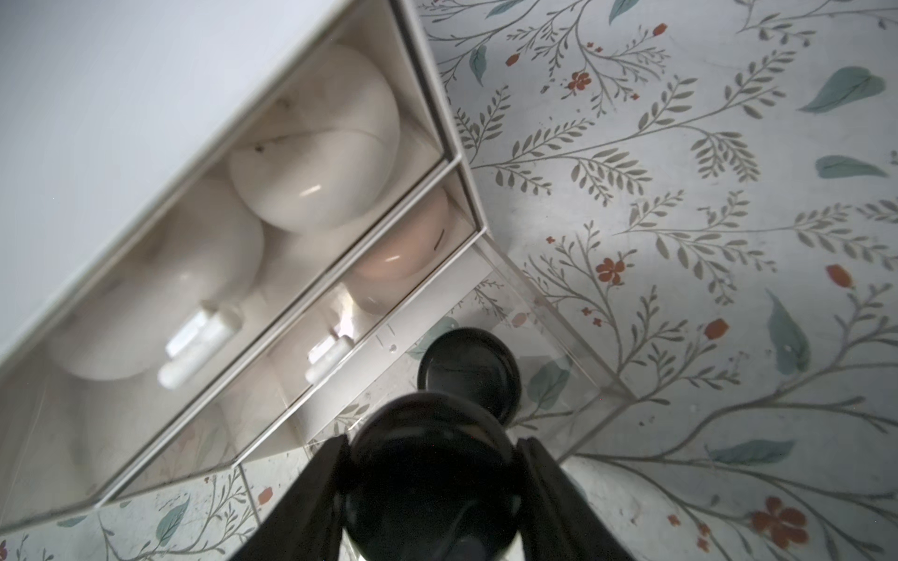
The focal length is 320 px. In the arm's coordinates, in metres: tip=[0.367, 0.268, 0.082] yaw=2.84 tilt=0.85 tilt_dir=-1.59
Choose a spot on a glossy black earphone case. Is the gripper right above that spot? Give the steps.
Glossy black earphone case: pixel (427, 494)
Going straight down, the gripper lands at: (437, 454)
Offset right in the picture ≈ 0.003 m
Offset up in the picture ≈ -0.006 m
Picture right, in the arm's axes = (cos(yaw), sin(yaw)) = (cos(2.84), sin(2.84)) = (-0.955, 0.297)
Picture up, in the arm's axes = (-sin(yaw), cos(yaw)) = (-0.297, -0.955)
Move = offset right × picture right + offset up × picture up = 0.003 × (-0.955, 0.297) + (-0.006) × (-0.297, -0.955) = (-0.001, 0.007) m
Target = tip + move = (0.367, 0.268) + (-0.001, 0.007) = (0.366, 0.275) m
Length of the move = √((-0.001)² + 0.007²) = 0.007 m
Lined up (within 0.02 m)? 0.007 < 0.02, so yes
